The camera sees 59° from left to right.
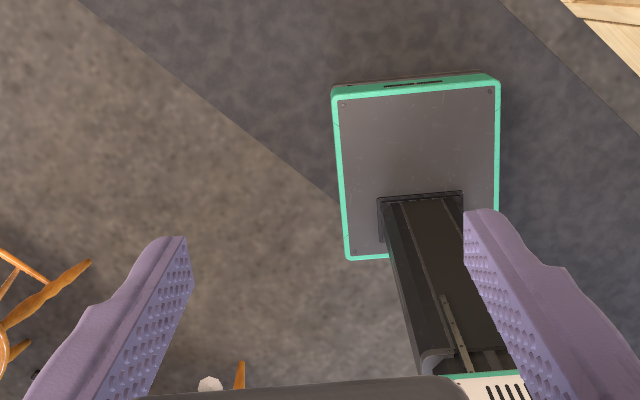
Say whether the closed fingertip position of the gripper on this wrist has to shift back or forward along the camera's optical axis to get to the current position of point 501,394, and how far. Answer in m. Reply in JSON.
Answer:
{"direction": "forward", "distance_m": 0.303}

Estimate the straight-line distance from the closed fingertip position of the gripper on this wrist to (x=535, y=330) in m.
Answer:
0.073

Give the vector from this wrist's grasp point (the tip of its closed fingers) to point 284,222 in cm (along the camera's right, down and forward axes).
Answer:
(-10.8, 5.3, 153.2)

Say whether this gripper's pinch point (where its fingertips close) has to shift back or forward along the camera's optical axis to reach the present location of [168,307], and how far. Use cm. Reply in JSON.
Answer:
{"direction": "back", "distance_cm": 2.3}

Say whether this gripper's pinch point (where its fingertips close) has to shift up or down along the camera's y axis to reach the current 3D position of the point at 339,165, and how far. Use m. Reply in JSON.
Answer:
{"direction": "up", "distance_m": 0.099}

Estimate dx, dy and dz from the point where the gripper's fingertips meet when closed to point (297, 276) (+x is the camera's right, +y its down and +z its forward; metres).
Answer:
(-0.072, 0.225, 1.597)

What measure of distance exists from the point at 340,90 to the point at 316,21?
25.2cm

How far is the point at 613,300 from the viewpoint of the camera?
1785mm

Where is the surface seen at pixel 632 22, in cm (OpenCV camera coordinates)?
(62.7, -35.6, 113.4)

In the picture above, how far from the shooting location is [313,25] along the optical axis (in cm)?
149.4

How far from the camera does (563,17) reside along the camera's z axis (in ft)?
4.879

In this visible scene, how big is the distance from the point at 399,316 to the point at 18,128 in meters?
1.268

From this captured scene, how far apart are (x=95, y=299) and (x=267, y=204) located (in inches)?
25.44

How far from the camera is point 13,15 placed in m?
1.492

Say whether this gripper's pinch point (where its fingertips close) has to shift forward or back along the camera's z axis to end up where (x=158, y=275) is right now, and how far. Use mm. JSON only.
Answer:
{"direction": "back", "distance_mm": 25}

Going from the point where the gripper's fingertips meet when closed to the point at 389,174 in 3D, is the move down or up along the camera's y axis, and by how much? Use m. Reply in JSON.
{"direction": "up", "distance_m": 0.077}

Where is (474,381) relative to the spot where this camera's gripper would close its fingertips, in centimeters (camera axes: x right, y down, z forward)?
(13.2, 14.3, 32.1)

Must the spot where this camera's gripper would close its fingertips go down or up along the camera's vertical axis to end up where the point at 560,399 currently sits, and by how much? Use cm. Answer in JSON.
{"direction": "down", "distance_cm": 2.0}

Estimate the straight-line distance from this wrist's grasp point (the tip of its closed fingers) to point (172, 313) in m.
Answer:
0.047

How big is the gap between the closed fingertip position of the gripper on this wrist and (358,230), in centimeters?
127.6
